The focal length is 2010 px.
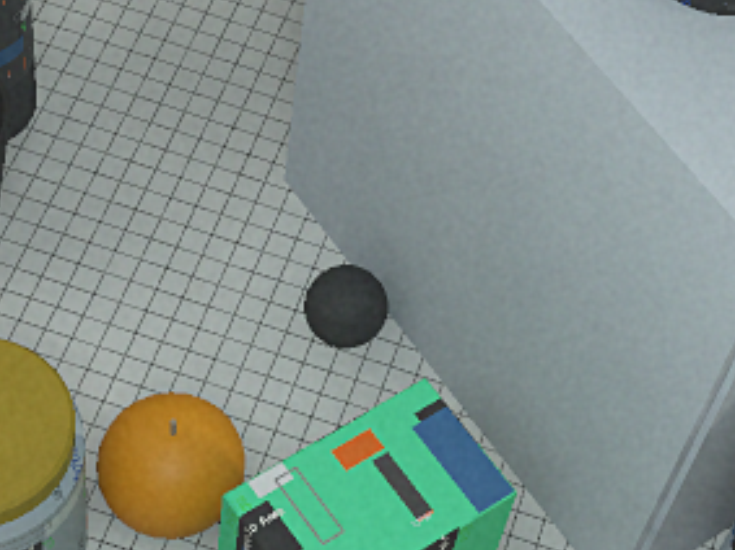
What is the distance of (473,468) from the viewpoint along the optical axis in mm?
747

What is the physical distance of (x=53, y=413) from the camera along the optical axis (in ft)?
2.658

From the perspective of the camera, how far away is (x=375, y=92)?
2.900ft

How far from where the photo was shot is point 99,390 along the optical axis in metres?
0.944

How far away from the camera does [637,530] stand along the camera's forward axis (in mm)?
858

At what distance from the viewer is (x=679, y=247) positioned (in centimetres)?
72.6

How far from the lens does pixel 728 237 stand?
0.695m
